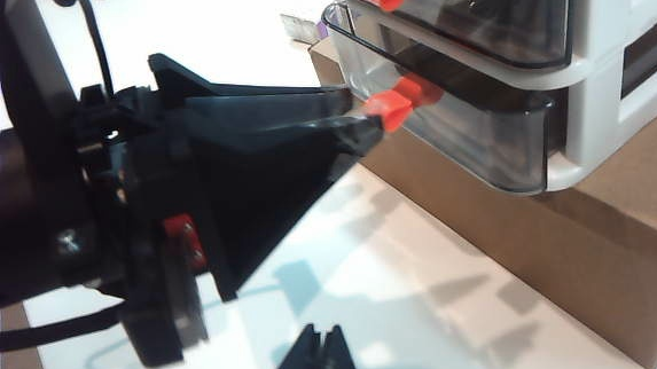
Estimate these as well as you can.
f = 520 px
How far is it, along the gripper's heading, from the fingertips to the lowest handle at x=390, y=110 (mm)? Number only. 129
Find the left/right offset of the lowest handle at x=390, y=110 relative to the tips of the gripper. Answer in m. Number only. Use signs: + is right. +0.013
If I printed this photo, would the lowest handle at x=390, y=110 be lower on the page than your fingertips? no
